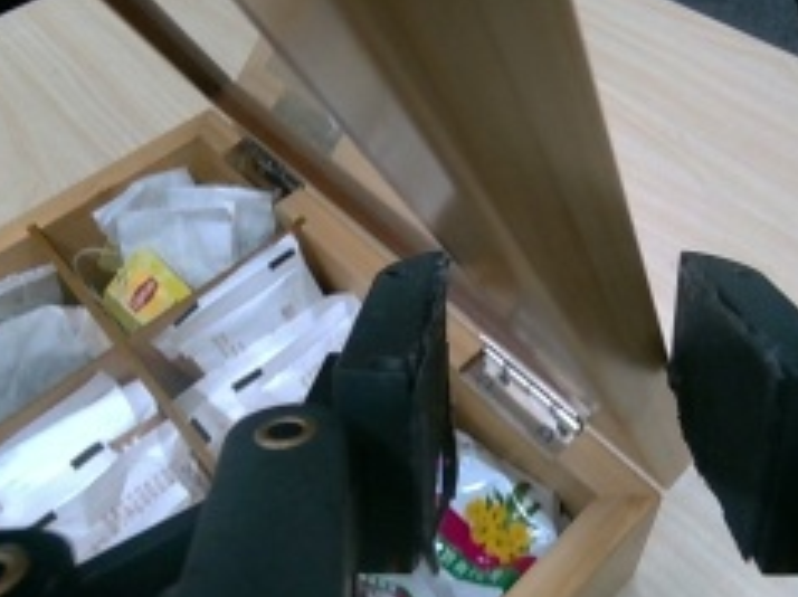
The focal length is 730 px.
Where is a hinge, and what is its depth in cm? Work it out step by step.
Pixel: (511, 387)
Edge pixels: (473, 359), (572, 439)
Size in pixels = √((572 - 473)² + (439 - 359)²) = 127 px
True size ≈ 3.7 cm
Distance from the camera = focal length · true size / size in pixels = 730 · 3.7 / 127 = 21.3 cm
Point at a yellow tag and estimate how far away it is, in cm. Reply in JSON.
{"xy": [145, 286], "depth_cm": 25.5}
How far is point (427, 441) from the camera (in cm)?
7.6
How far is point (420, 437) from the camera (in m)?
0.073
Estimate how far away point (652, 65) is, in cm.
41.6
